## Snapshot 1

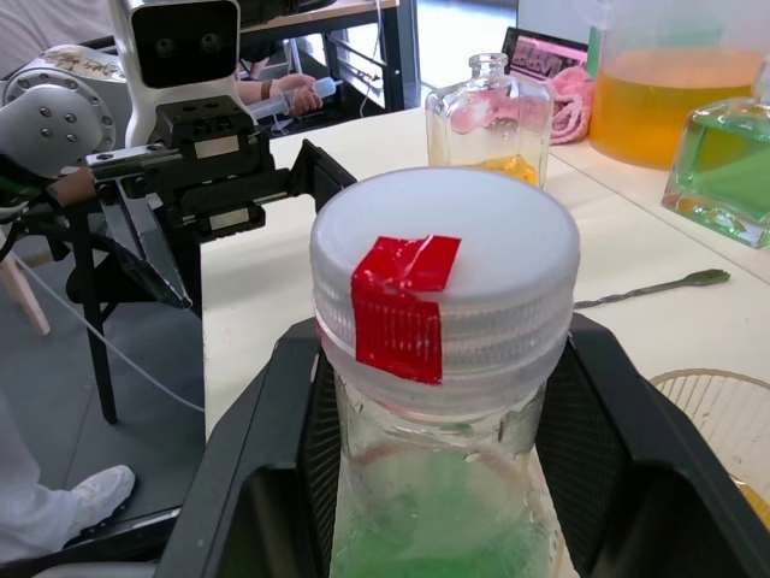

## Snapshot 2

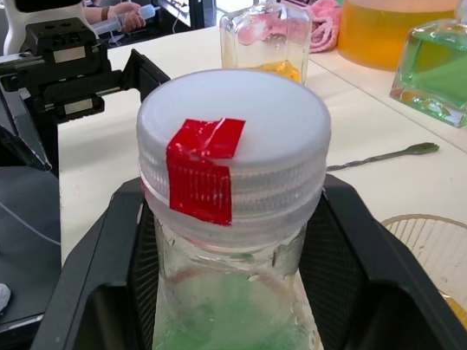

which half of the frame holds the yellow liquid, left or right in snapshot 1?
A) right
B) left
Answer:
A) right
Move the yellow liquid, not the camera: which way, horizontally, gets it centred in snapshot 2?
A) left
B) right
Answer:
A) left
